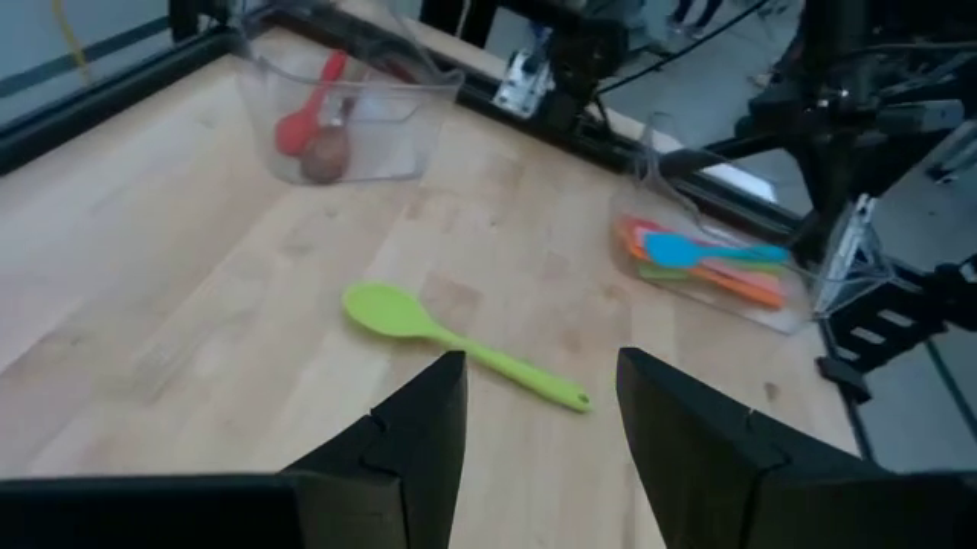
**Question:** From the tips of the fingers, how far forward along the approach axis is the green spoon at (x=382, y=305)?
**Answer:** about 23.9 cm

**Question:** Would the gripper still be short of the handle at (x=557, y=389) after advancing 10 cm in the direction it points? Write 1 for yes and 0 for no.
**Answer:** 1

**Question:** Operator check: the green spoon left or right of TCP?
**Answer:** left

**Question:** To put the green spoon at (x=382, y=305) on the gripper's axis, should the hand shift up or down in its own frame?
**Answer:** down

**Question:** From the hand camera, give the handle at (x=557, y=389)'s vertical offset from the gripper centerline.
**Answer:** 14.8 cm down

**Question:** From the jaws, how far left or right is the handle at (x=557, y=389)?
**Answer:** 3.8 cm right

